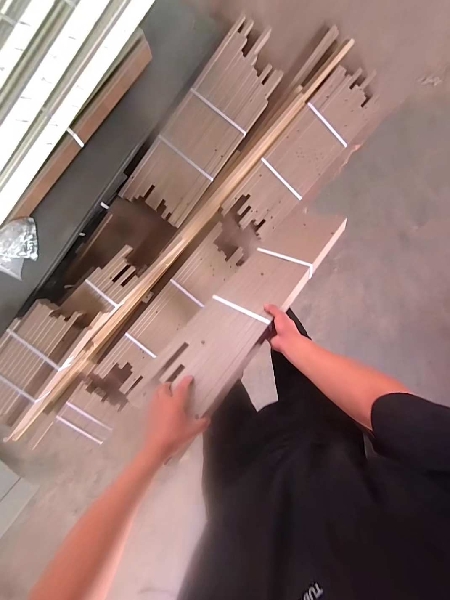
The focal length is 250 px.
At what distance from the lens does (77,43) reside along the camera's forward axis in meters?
0.792

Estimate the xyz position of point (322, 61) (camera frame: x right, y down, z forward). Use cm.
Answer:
(44.3, -108.0, 113.7)

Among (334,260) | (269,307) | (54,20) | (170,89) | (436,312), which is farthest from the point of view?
(436,312)

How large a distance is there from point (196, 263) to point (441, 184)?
148.2 cm

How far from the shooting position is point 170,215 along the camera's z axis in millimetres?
1125

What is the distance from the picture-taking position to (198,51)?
39.97 inches

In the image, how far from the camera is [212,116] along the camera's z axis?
3.545 ft

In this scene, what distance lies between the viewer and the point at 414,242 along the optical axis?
57.83 inches

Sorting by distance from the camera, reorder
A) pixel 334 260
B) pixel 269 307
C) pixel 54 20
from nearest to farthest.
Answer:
1. pixel 269 307
2. pixel 54 20
3. pixel 334 260

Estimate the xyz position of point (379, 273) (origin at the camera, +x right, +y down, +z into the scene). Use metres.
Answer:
(0.897, -0.153, 1.456)

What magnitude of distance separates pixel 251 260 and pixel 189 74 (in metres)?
0.843

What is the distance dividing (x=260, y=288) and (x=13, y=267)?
0.924 m

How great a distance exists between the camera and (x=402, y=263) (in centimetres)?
148.3

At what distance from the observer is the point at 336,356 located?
1.676 ft

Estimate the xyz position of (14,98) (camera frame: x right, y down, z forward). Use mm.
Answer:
(-641, -615, 764)

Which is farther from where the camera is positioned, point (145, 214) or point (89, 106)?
point (145, 214)

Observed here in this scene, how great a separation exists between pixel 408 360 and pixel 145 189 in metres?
1.802

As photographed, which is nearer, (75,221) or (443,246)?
(75,221)

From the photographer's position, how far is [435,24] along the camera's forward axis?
125.8 cm

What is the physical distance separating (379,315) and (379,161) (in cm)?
89.8

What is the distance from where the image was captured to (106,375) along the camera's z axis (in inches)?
48.53

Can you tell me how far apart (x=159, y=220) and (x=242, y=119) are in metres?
0.572

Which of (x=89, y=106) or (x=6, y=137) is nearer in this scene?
(x=6, y=137)
